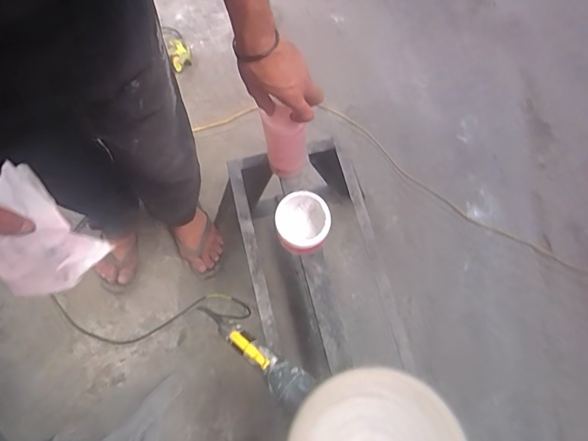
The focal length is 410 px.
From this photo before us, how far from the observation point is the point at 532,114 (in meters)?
1.21

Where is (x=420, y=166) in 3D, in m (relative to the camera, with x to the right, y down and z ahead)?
(0.377, -0.162, 1.189)

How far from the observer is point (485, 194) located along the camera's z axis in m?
1.14

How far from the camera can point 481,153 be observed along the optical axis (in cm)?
117.4

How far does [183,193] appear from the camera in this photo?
0.90 metres

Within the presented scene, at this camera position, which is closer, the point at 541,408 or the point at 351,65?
the point at 541,408

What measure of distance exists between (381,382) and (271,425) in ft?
1.66

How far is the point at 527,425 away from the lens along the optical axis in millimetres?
923

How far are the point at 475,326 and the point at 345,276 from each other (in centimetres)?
36.3

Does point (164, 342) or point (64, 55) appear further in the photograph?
point (164, 342)

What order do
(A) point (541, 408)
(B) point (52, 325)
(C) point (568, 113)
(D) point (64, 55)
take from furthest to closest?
1. (C) point (568, 113)
2. (B) point (52, 325)
3. (A) point (541, 408)
4. (D) point (64, 55)

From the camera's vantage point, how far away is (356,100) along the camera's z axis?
1.26m

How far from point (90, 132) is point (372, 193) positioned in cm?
78.0

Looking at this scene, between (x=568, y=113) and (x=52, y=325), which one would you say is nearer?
(x=52, y=325)

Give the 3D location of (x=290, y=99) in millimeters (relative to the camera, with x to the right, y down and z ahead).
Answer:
(-4, -169, 571)

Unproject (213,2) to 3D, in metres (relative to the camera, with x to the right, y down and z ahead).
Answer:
(-0.263, -0.717, 1.356)

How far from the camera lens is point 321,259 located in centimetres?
79.8

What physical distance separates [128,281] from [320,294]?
0.58 metres

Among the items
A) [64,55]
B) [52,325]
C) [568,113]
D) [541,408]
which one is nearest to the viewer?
[64,55]

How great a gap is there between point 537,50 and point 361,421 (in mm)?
1331

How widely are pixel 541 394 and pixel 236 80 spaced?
1204 mm

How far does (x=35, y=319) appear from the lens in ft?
3.55

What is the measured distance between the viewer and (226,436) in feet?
3.21
